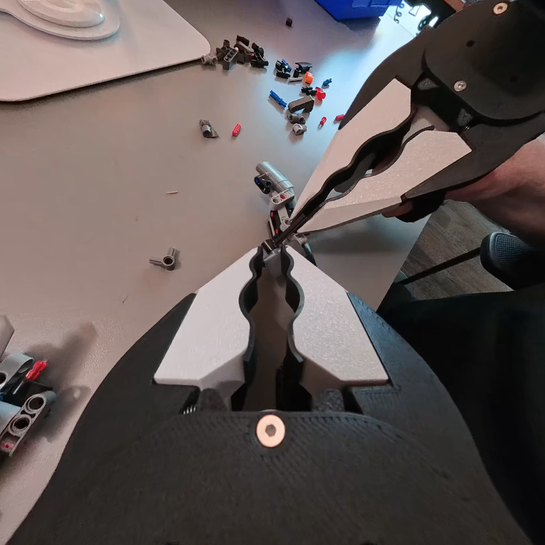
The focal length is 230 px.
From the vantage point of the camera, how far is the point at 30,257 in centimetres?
13.3

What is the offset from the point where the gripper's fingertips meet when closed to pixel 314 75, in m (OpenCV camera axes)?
(0.058, -0.258, 0.166)

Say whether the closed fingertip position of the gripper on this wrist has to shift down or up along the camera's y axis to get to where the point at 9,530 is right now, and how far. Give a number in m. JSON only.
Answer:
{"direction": "down", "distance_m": 0.122}

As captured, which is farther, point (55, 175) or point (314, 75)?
point (314, 75)

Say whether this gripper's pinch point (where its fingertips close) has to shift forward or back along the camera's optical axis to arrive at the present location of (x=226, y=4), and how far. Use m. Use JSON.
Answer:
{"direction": "forward", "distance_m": 0.162}

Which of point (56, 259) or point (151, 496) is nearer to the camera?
point (151, 496)

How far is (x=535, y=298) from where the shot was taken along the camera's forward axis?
0.602 ft

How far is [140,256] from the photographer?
6.00 inches

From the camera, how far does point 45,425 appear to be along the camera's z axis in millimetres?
109

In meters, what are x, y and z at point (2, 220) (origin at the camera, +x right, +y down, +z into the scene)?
(-0.160, -0.031, 0.135)

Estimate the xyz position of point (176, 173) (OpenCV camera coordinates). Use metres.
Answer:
(-0.078, -0.081, 0.186)

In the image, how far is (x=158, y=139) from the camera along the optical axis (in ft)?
0.63

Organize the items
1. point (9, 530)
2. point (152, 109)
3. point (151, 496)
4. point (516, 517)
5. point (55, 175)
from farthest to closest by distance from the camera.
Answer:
point (152, 109) → point (55, 175) → point (516, 517) → point (9, 530) → point (151, 496)

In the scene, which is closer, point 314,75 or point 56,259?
point 56,259

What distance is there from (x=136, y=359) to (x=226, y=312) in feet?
0.10

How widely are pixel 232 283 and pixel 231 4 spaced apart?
43.7cm

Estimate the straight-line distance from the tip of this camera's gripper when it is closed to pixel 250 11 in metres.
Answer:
0.40

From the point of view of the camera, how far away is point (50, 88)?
17.5 cm

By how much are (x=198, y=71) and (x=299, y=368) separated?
0.31 m

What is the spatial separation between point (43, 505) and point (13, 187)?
185 mm

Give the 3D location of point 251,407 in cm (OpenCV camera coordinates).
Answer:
(-1.3, 8.2, 13.9)

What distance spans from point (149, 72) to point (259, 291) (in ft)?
0.78

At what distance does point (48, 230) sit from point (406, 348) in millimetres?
199

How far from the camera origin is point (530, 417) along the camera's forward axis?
0.418 ft

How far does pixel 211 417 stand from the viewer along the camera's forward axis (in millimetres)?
51

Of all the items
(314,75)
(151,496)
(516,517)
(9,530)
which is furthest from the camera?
(314,75)

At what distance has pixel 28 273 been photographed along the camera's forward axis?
13.0 centimetres
